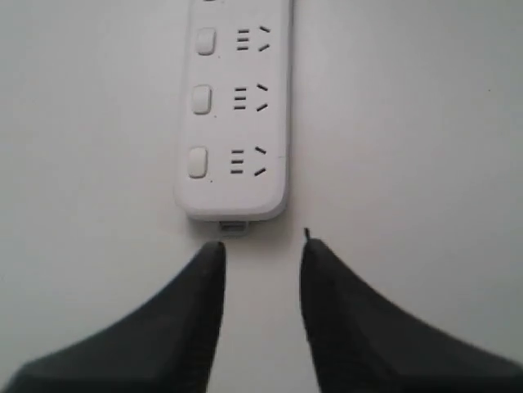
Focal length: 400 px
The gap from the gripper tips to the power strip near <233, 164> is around 13.6 cm.
